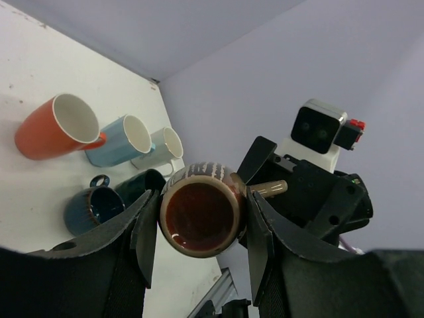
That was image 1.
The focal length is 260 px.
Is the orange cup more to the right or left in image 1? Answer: left
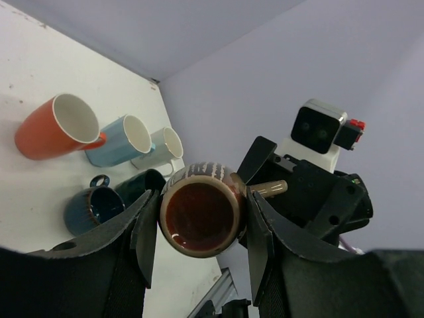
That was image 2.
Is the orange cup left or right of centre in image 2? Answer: left
